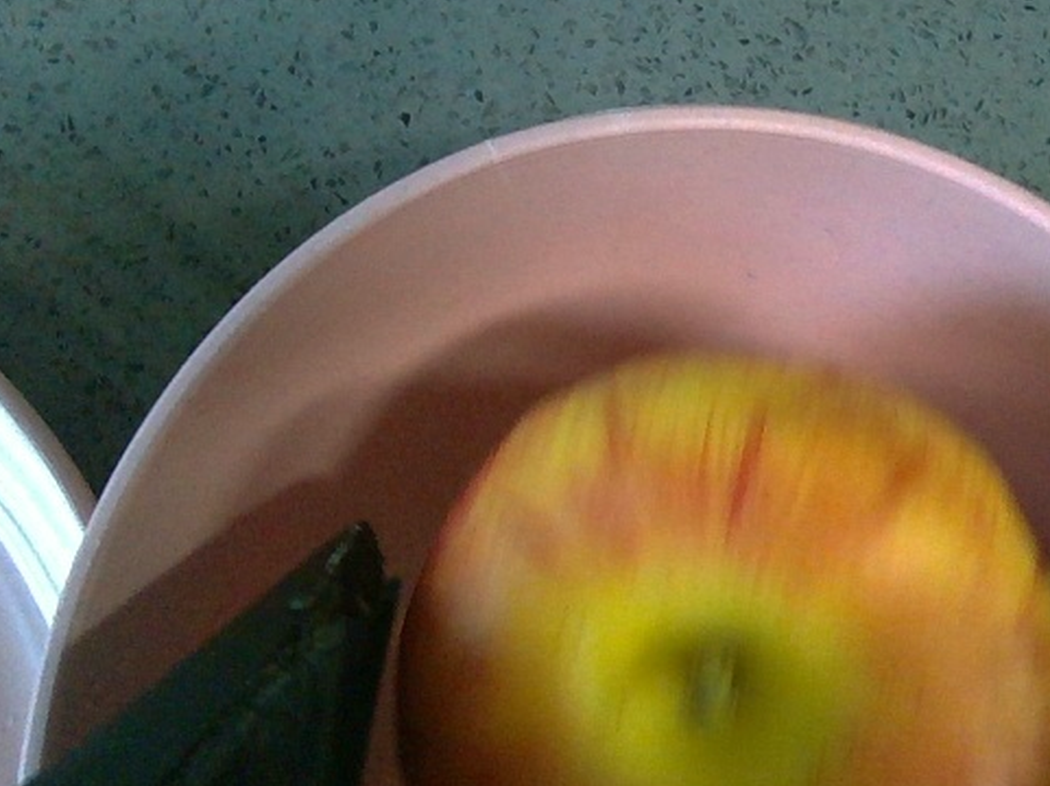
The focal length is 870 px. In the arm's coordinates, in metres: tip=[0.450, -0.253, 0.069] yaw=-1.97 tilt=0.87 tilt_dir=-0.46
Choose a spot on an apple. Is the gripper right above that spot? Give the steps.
Apple: pixel (743, 656)
Spot straight below the gripper: (726, 534)
Error right in the picture ≈ -0.004 m
Error up in the picture ≈ -0.015 m
Picture right, in the arm's axes = (cos(yaw), sin(yaw)) = (cos(-1.97), sin(-1.97)) = (-0.389, -0.921)
Picture up, in the arm's axes = (-sin(yaw), cos(yaw)) = (0.921, -0.389)
Move = error right × picture right + error up × picture up = -0.004 × (-0.389, -0.921) + (-0.015) × (0.921, -0.389) = (-0.012, 0.010) m
Target = tip + move = (0.450, -0.253) + (-0.012, 0.010) = (0.438, -0.243) m
Length of the move = √((-0.012)² + 0.010²) = 0.016 m
Lined up (within 0.02 m)? 0.016 < 0.02, so yes
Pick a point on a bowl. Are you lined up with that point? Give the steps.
Bowl: pixel (673, 232)
Spot straight below the gripper: (726, 534)
Error right in the picture ≈ -0.007 m
Error up in the picture ≈ 0.038 m
Picture right, in the arm's axes = (cos(yaw), sin(yaw)) = (cos(-1.97), sin(-1.97)) = (-0.389, -0.921)
Picture up, in the arm's axes = (-sin(yaw), cos(yaw)) = (0.921, -0.389)
Move = error right × picture right + error up × picture up = -0.007 × (-0.389, -0.921) + 0.038 × (0.921, -0.389) = (0.038, -0.008) m
Target = tip + move = (0.450, -0.253) + (0.038, -0.008) = (0.488, -0.261) m
Length of the move = √(0.038² + (-0.008)²) = 0.039 m
Lined up (within 0.02 m)? 0.039 ≥ 0.02, so no
